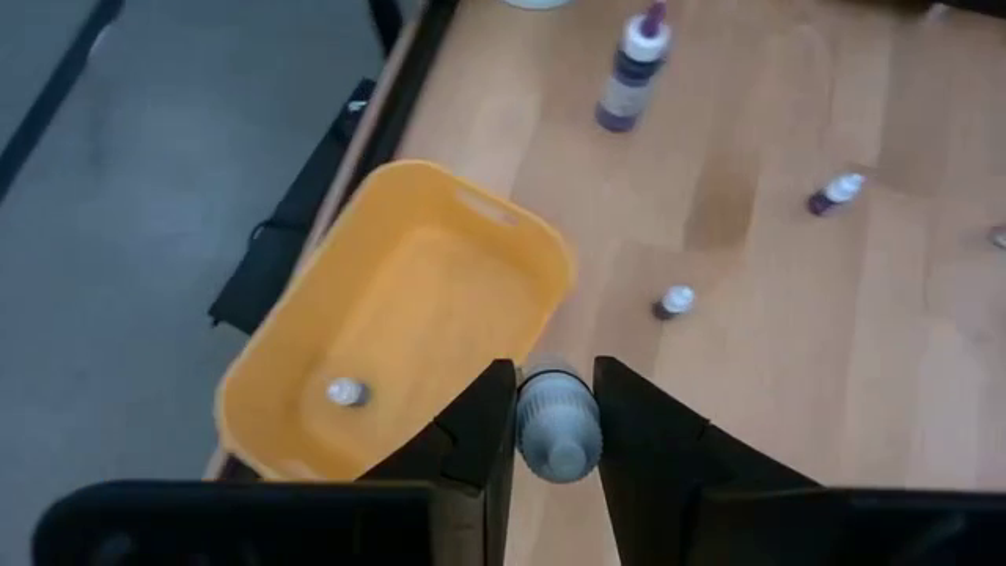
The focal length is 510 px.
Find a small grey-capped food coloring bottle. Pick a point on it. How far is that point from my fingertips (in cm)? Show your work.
Where the fingertips would meet: at (554, 377), depth ≈ 11.0 cm
Small grey-capped food coloring bottle: at (558, 433), depth ≈ 8.8 cm
Ahead = object depth - fingertip depth = 8.8 - 11.0 = -2.2 cm
Right of the fingertips ≈ -0.1 cm
Down from the fingertips ≈ 0.6 cm
Distance = sqrt(ahead^2 + right^2 + down^2) = sqrt((-2.2)^2 + (-0.1)^2 + 0.6^2) = 2.3 cm
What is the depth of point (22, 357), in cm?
115.3
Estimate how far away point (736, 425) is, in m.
0.367
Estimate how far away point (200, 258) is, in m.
1.229
